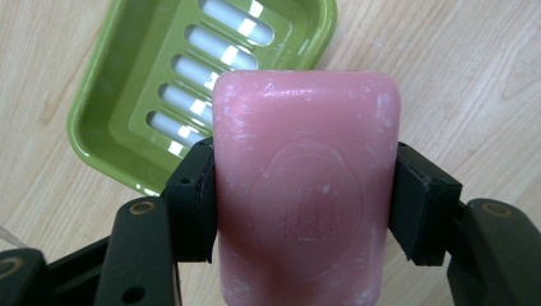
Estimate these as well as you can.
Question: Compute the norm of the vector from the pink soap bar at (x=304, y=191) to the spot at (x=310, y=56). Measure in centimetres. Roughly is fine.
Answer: 7 centimetres

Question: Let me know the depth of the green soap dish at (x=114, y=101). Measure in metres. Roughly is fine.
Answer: 0.15 metres

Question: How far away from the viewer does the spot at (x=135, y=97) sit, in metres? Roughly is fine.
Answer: 0.15 metres

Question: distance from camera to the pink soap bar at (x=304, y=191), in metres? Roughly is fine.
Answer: 0.08 metres

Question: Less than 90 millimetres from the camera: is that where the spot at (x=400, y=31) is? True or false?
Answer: False

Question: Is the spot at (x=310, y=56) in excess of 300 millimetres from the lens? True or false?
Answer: False

